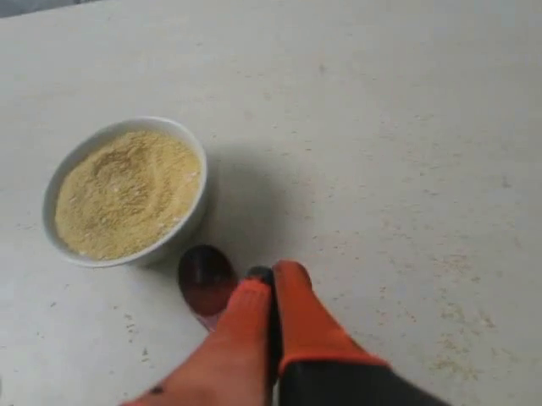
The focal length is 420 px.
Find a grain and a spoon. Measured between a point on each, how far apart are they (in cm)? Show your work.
Grain: pixel (132, 189), depth ≈ 31.2 cm
Spoon: pixel (207, 278), depth ≈ 29.0 cm
Difference across the image ≈ 8.6 cm
Depth difference = 31.2 − 29.0 = 2.2 cm
Straight-line distance = √(difference across the image² + depth difference²) = √(8.6² + 2.2²) = 8.9 cm
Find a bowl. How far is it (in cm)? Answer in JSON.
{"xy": [178, 236], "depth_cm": 27.6}
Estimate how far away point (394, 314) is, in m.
0.27
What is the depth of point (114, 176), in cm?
32.1
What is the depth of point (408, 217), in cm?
29.8
